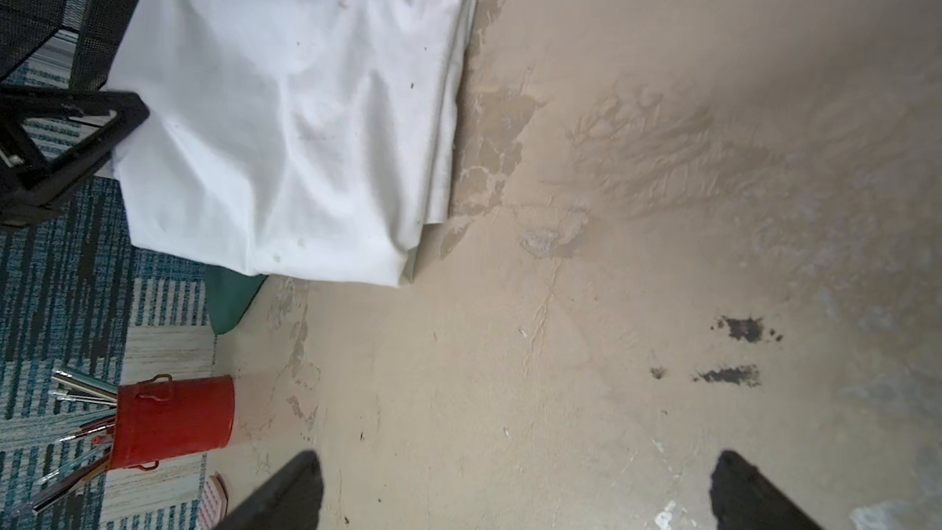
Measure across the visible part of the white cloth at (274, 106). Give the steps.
Real span ~ 21.1 cm
Edges: (140, 96), (456, 120)
Apparent span = sqrt((456 - 140)**2 + (120 - 96)**2) = 317 px
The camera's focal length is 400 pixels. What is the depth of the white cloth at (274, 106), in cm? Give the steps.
Distance = focal length * real span / apparent span = 400 * 21.1 / 317 = 26.6 cm
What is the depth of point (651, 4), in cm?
19.6
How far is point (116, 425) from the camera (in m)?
0.459
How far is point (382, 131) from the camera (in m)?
0.275
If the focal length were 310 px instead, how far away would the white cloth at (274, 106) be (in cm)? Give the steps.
Distance = focal length * real span / apparent span = 310 * 21.1 / 317 = 20.6 cm
